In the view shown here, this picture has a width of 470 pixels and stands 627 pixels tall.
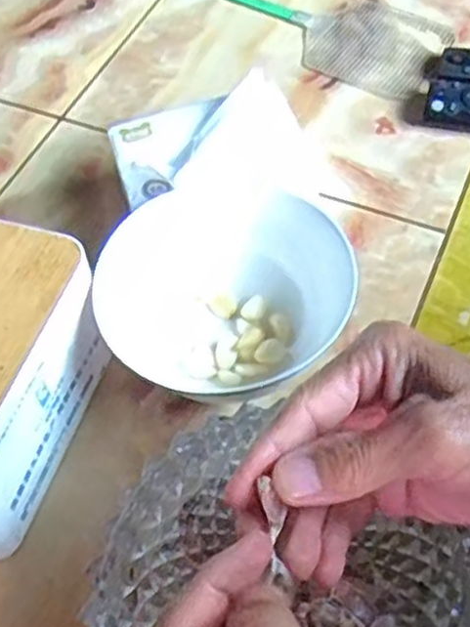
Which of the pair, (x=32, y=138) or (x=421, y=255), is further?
(x=32, y=138)

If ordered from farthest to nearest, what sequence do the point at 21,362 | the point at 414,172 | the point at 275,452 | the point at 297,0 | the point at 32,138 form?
the point at 297,0, the point at 32,138, the point at 414,172, the point at 21,362, the point at 275,452

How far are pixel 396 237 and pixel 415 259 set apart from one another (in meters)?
0.022

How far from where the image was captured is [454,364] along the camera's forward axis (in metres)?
0.275

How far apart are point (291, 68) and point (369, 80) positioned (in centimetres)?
6.5

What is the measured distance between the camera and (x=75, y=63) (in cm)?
60.6

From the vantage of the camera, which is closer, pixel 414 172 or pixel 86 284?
pixel 86 284

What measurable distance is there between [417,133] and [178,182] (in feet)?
0.688

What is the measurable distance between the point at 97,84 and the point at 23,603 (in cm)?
40.6

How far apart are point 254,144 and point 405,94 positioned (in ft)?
0.557

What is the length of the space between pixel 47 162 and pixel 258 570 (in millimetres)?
390

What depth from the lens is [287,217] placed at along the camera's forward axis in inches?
16.66

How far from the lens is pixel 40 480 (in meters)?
0.392

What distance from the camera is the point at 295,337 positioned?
16.50 inches

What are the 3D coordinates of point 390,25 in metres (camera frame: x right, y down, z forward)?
(0.133, -0.247, 0.606)

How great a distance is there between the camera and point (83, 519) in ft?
1.292

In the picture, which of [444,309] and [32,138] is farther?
[32,138]

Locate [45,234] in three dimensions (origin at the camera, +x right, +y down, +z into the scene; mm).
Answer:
(-101, -42, 383)

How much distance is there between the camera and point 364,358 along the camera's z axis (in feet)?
0.934

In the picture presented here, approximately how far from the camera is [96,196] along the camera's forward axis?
0.519 m

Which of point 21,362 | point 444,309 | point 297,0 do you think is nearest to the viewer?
point 21,362

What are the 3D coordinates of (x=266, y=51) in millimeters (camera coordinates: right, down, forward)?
(26, -219, 592)

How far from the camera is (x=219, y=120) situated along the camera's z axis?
45.4 cm
